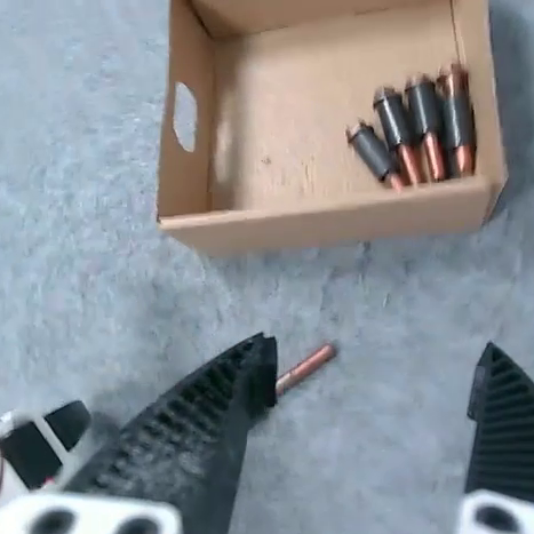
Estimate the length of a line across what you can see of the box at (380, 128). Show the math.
True size: about 20.1 cm
Edges: (162, 128), (500, 128)
Size in the image = 500 - 162 = 338 px
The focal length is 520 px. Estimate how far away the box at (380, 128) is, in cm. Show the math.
Distance = focal length * true size / size in the image = 520 * 20.1 / 338 = 30.9 cm
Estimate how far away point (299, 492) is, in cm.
30.6
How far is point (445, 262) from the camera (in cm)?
30.8
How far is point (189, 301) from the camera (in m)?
0.353
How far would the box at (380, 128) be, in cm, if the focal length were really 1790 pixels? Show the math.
Distance = focal length * true size / size in the image = 1790 * 20.1 / 338 = 106.4 cm
